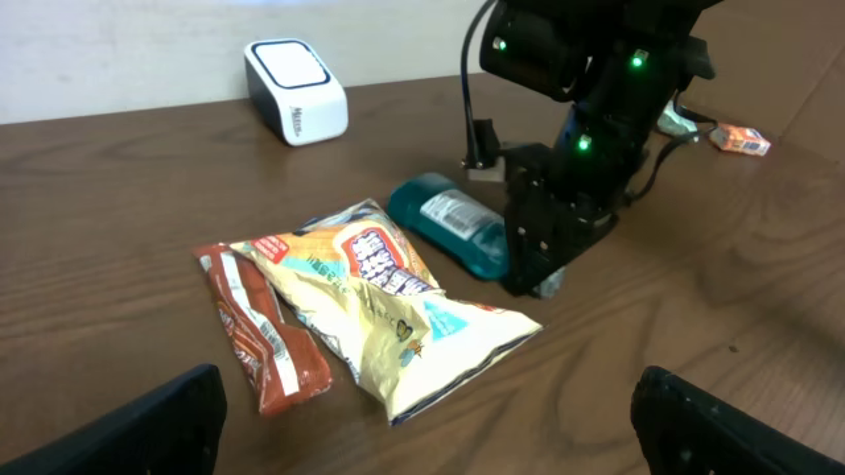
What lateral correction lines the TCP up with the cream snack bag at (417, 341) in cm? Use a full sentence. Lining my fingers up with the cream snack bag takes a sideways move of 0.4 cm to the left.
Along the tool's pointing axis, how far past the tip is the blue bottle in cm? Use a full sentence. The fingertips would draw even with the blue bottle after a forward move of 29.7 cm.
Estimate how much forward motion is left before the fingertips draw level with the cream snack bag. Use cm. Use a full sentence. Along the gripper's pointing direction, the cream snack bag lies ahead of the fingertips by 12.2 cm.
What's the sideways correction so the jaws line up with the blue bottle in cm? Use a full sentence. The off-center distance of the blue bottle from the gripper centerline is 0.4 cm to the right.
